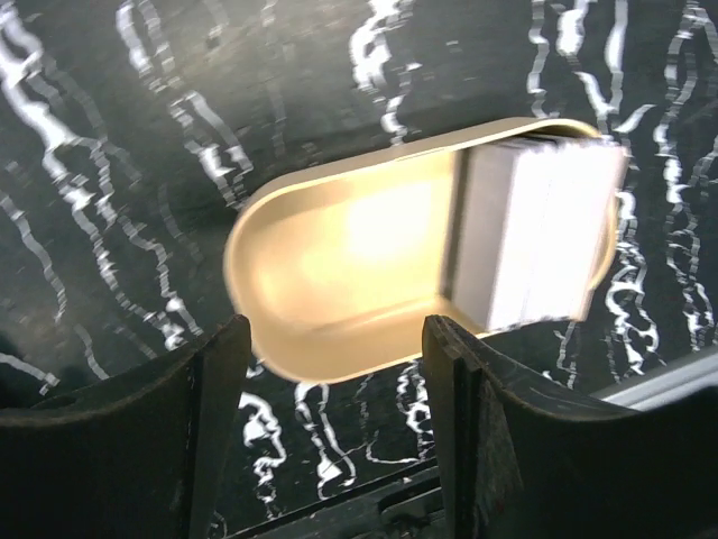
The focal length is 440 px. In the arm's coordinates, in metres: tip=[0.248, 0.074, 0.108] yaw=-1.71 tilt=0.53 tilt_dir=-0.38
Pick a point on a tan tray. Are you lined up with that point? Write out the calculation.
Tan tray: pixel (334, 253)
Where the gripper would land: (315, 243)
Gap right in the image ≈ 0.011 m
Gap up in the image ≈ -0.006 m
Image right, in the arm's axes = (cos(yaw), sin(yaw)) = (cos(-1.71), sin(-1.71)) = (-0.139, -0.990)
Image up, in the arm's axes = (-sin(yaw), cos(yaw)) = (0.990, -0.139)
Move = gap right × image right + gap up × image up = 0.011 × (-0.139, -0.990) + (-0.006) × (0.990, -0.139) = (-0.007, -0.010) m
Goal = tip + move = (0.248, 0.074) + (-0.007, -0.010) = (0.241, 0.064) m
Distance to move = √((-0.007)² + (-0.010)²) = 0.012 m
Lined up (within 0.02 m)? 0.012 < 0.02, so yes
